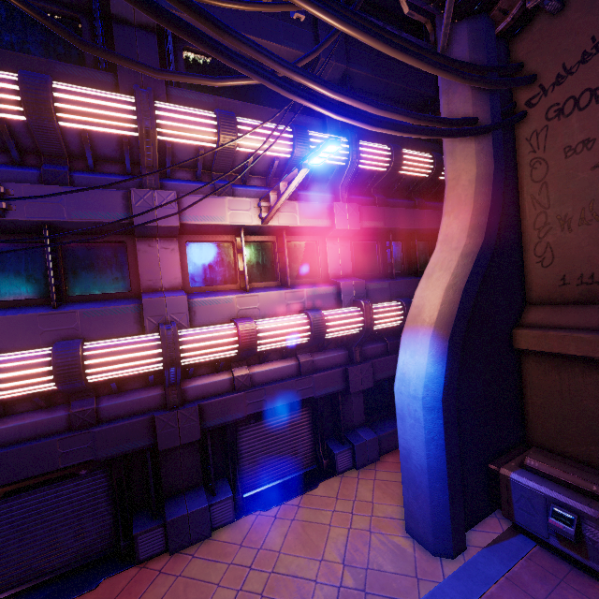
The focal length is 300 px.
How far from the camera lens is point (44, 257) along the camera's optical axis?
6.09 m

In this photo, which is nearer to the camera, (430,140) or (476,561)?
(476,561)

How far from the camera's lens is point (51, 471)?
5836 mm

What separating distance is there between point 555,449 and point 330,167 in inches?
347

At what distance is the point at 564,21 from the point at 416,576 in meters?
11.5

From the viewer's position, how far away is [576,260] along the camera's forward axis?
6539mm

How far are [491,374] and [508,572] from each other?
3.51 m

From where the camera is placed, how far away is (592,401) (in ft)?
20.3

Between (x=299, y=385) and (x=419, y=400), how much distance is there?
3.23m

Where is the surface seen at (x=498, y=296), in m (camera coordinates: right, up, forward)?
(4.58, 0.08, 6.89)

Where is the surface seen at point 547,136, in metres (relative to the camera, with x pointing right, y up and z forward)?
(5.61, 3.70, 6.78)

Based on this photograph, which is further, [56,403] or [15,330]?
[56,403]

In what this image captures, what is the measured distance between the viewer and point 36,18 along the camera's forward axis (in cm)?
369

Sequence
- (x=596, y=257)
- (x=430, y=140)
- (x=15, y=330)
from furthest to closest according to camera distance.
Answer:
(x=430, y=140)
(x=596, y=257)
(x=15, y=330)

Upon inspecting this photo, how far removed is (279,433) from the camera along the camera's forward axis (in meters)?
8.30

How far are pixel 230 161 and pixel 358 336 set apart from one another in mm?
5649

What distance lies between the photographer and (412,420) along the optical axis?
5.92 meters

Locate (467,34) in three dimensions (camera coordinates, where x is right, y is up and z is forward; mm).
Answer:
(3640, 5748, 6488)

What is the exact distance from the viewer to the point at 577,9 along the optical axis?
615cm

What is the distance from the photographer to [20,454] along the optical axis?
210 inches

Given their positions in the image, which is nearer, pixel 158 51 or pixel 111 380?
pixel 111 380

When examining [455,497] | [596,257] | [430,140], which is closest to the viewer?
[455,497]

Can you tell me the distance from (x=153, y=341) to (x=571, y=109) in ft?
32.6
